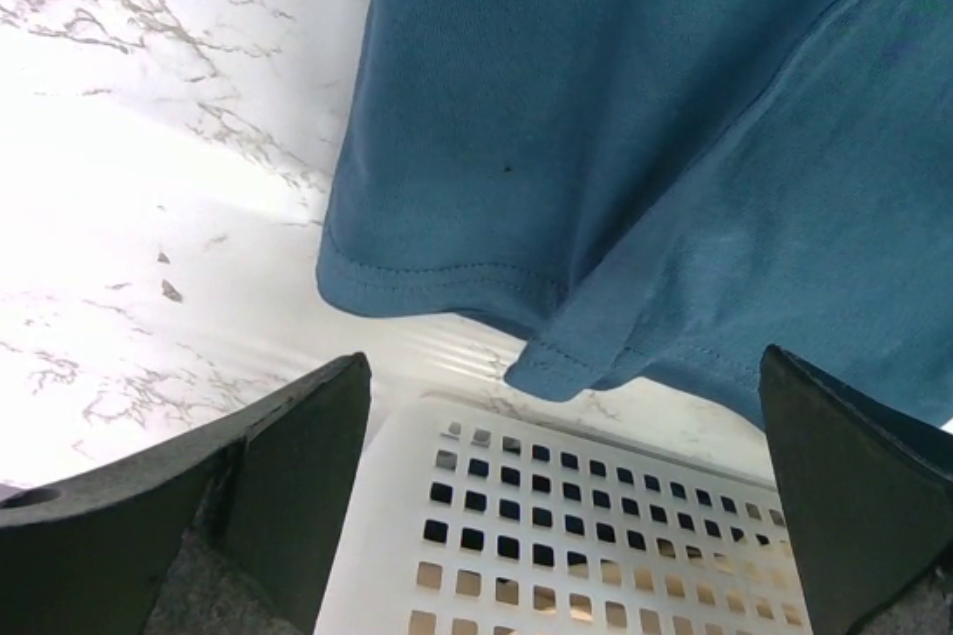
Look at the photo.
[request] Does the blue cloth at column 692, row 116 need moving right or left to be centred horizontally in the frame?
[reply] left
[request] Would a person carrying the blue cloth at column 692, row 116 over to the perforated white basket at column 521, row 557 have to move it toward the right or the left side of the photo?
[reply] left
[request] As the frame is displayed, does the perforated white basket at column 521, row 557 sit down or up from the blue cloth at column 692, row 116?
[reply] down
